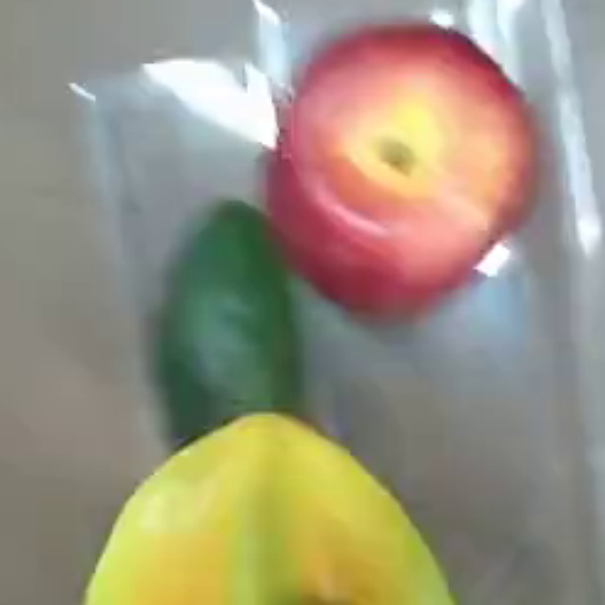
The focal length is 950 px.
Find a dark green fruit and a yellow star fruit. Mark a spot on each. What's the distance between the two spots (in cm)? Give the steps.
Dark green fruit: pixel (231, 314), depth ≈ 32.8 cm
Yellow star fruit: pixel (265, 574), depth ≈ 14.9 cm
Offset in the image plane ≈ 5.9 cm
Depth offset = 32.8 - 14.9 = 17.9 cm
Straight-line distance = √(offset in the image plane² + depth offset²) = √(5.9² + 17.9²) = 18.8 cm
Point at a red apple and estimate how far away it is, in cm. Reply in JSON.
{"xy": [402, 162], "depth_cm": 24.2}
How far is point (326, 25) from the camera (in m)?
0.393
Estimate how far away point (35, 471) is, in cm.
42.9
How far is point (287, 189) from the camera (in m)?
0.246
